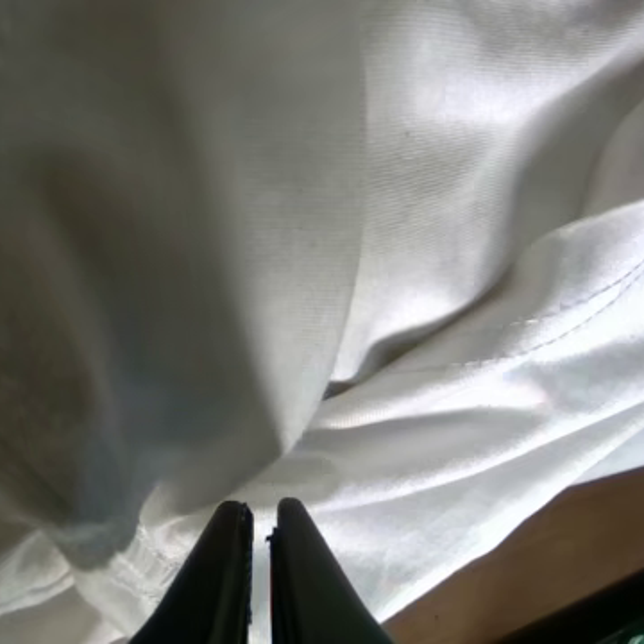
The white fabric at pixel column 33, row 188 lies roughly 2.5 inches from the fingertips.
